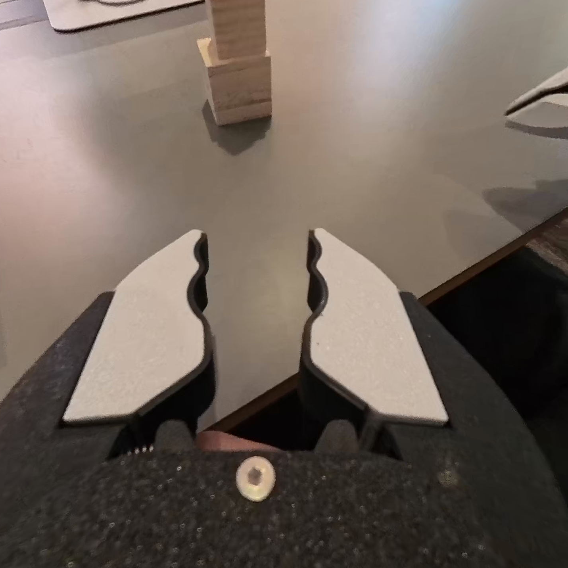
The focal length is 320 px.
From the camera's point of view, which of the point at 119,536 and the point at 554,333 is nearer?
the point at 119,536

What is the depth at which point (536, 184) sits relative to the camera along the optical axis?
9.19 inches

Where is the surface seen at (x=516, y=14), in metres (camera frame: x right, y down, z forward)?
(0.280, -0.329, 0.383)

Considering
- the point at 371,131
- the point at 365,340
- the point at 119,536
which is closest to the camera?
the point at 119,536

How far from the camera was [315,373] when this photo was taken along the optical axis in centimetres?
7.2

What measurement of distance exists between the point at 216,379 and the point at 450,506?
0.414 feet

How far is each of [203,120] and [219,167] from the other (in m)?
0.067

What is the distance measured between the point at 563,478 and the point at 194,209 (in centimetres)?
30.5

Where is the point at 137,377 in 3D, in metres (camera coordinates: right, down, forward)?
(-0.032, 0.020, 0.068)

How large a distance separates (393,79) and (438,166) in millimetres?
129

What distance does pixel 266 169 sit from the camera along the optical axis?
0.241 meters

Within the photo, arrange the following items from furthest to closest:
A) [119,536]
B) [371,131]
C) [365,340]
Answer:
[371,131], [365,340], [119,536]

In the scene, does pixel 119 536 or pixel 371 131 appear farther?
pixel 371 131

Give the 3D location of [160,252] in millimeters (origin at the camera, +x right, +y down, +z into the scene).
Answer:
(-43, -11, 106)

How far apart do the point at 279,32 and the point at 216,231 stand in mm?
315

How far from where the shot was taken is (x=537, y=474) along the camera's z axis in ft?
0.195

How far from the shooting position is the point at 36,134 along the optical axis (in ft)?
0.854

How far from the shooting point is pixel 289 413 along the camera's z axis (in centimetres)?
17.7

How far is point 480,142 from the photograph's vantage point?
257 mm

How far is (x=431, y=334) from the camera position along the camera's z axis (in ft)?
0.273

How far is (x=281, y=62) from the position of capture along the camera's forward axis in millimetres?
326

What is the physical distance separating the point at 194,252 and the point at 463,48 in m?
0.401
